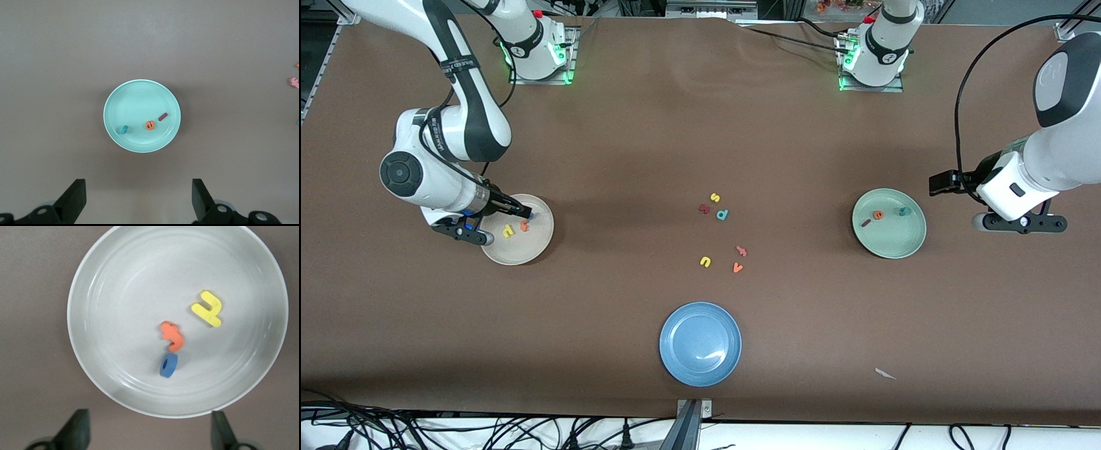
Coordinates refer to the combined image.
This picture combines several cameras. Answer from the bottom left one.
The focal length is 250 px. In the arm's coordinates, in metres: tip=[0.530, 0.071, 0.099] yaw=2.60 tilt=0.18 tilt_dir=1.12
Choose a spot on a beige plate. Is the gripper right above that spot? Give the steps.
Beige plate: pixel (122, 276)
Spot straight below the gripper: (155, 358)
Error right in the picture ≈ -0.028 m
Error up in the picture ≈ 0.083 m
Picture right, in the arm's axes = (cos(yaw), sin(yaw)) = (cos(2.60), sin(2.60)) = (-0.857, 0.516)
Picture up, in the arm's axes = (-sin(yaw), cos(yaw)) = (-0.516, -0.857)
Move = error right × picture right + error up × picture up = -0.028 × (-0.857, 0.516) + 0.083 × (-0.516, -0.857) = (-0.019, -0.086) m
New position = tip + move = (0.530, 0.071) + (-0.019, -0.086) = (0.511, -0.015) m
Length of the move = √((-0.019)² + (-0.086)²) = 0.088 m
Lined up (within 0.02 m)? 0.088 ≥ 0.02, so no
